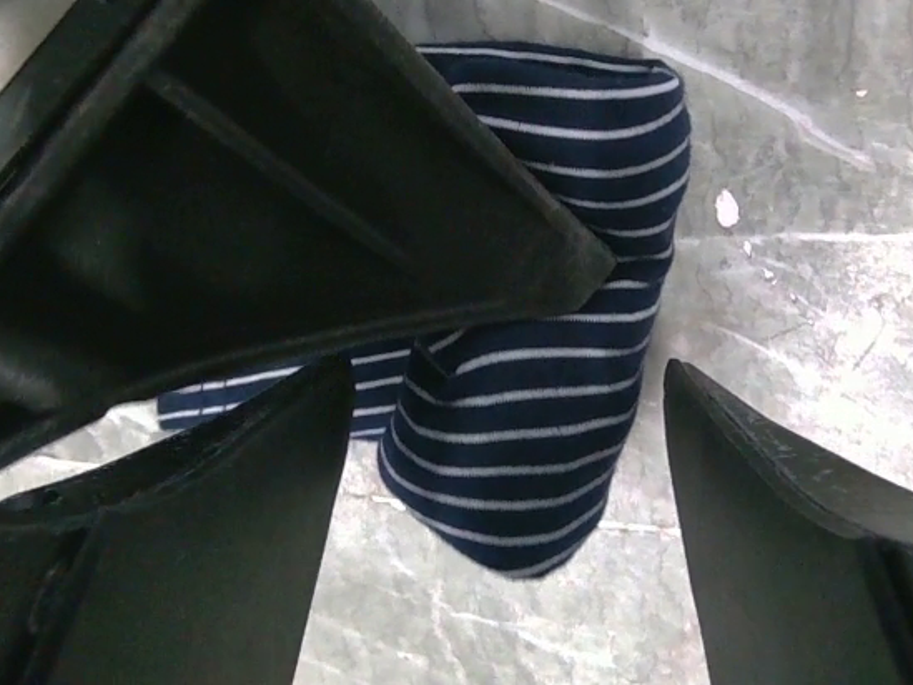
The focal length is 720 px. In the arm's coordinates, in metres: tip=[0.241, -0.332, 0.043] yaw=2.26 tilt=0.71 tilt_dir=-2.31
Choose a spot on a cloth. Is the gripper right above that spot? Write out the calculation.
Cloth: pixel (496, 406)
Going straight down, the gripper lands at: (507, 374)
Offset right in the picture ≈ 0.001 m
Offset up in the picture ≈ -0.002 m
Picture right, in the arm's axes = (cos(yaw), sin(yaw)) = (cos(2.26), sin(2.26)) = (-0.636, 0.772)
Picture up, in the arm's axes = (-sin(yaw), cos(yaw)) = (-0.772, -0.636)
Move = offset right × picture right + offset up × picture up = 0.001 × (-0.636, 0.772) + (-0.002) × (-0.772, -0.636) = (0.001, 0.002) m
New position = tip + move = (0.241, -0.332) + (0.001, 0.002) = (0.242, -0.330) m
Length of the move = √(0.001² + 0.002²) = 0.002 m
Lined up (within 0.02 m)? 0.002 < 0.02, so yes
